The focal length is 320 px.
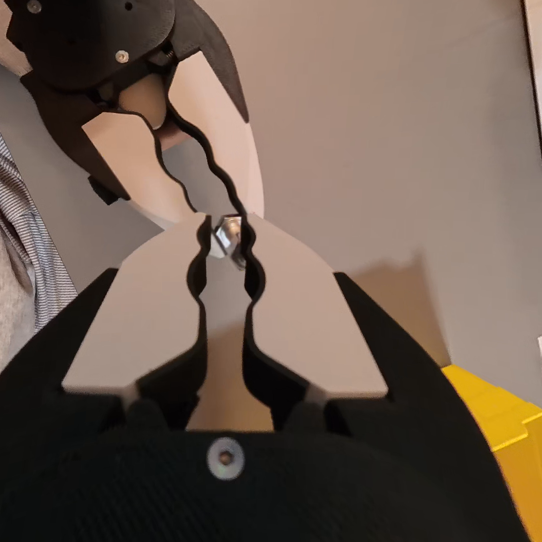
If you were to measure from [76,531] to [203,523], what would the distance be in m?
0.017

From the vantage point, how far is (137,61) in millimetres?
132

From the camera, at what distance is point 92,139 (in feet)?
0.443

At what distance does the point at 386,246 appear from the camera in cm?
34.6

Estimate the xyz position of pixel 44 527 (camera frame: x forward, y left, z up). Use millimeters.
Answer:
(43, 31, -34)

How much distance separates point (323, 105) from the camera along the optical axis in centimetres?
28.7

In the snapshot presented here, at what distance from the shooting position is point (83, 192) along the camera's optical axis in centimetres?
25.1

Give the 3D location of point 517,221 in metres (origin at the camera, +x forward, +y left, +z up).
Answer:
(0.378, -0.254, 0.059)

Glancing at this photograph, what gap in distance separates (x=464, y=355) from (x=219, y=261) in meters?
0.302

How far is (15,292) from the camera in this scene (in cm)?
25.7

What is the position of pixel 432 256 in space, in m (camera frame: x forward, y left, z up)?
(0.364, -0.162, 0.020)

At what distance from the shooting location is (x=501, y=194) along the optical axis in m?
0.363

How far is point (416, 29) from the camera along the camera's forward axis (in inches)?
11.38

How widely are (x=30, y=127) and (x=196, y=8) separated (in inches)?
7.28

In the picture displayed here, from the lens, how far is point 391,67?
293mm

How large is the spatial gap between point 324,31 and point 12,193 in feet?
1.088
